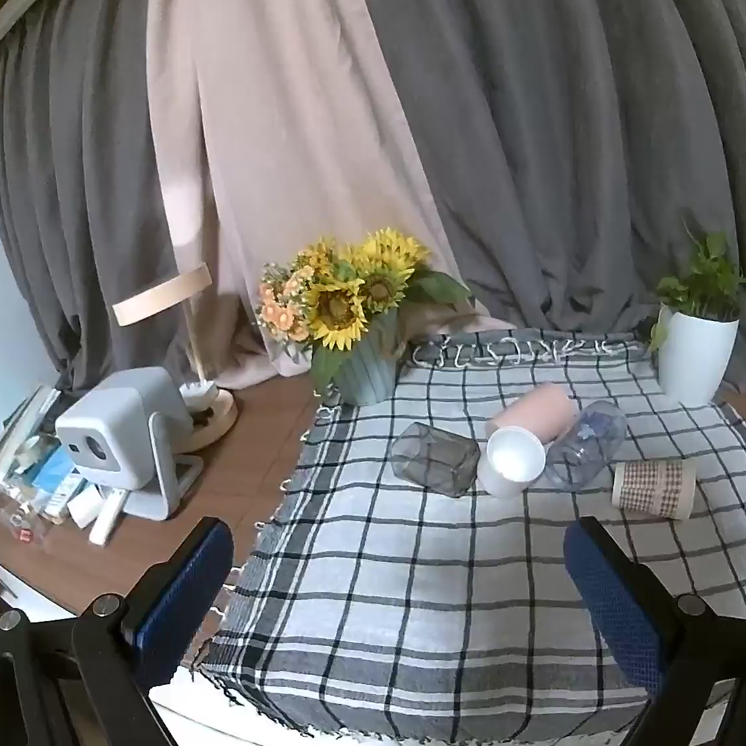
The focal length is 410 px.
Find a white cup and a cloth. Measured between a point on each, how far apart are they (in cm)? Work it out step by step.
White cup: pixel (514, 456), depth ≈ 42.0 cm
Cloth: pixel (393, 610), depth ≈ 34.7 cm
Offset across the image ≈ 18.9 cm
Depth offset = 42.0 - 34.7 = 7.3 cm
Distance = √(offset across the image² + depth offset²) = √(18.9² + 7.3²) = 20.3 cm
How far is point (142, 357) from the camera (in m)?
0.807
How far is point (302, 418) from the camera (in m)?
0.669
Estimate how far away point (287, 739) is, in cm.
32.1
